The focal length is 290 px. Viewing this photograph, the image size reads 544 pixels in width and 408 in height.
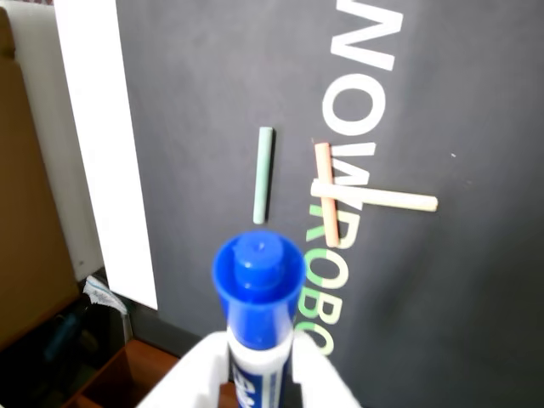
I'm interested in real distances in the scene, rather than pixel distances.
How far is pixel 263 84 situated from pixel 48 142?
30.3 centimetres

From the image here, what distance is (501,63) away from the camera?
0.520ft

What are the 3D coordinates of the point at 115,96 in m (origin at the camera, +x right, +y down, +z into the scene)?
(-0.139, -0.100, 0.266)

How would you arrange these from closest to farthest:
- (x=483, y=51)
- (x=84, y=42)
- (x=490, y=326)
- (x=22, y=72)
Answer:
(x=483, y=51) → (x=490, y=326) → (x=84, y=42) → (x=22, y=72)

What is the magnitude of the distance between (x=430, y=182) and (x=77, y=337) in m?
1.929

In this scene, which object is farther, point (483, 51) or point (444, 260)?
point (444, 260)

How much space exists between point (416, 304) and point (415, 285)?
0.018 m

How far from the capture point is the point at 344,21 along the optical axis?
0.586 feet

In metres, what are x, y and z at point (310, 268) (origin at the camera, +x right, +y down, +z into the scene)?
(0.035, 0.052, 0.257)

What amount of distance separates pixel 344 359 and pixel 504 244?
17.1 cm

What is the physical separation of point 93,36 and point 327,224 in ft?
0.828

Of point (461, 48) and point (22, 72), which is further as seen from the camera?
point (22, 72)

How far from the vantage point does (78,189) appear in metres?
0.414

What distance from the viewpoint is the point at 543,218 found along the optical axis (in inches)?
7.01

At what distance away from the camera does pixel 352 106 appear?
19.5cm

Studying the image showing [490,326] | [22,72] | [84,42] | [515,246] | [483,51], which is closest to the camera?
[483,51]

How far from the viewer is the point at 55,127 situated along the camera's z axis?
359 mm

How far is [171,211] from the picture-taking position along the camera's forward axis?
294mm

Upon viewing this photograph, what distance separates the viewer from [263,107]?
21.8 cm

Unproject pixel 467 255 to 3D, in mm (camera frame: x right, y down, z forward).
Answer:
(135, 32, 203)

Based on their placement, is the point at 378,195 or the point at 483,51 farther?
the point at 378,195

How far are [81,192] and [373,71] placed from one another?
412 millimetres

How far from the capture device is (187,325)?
35.4 cm
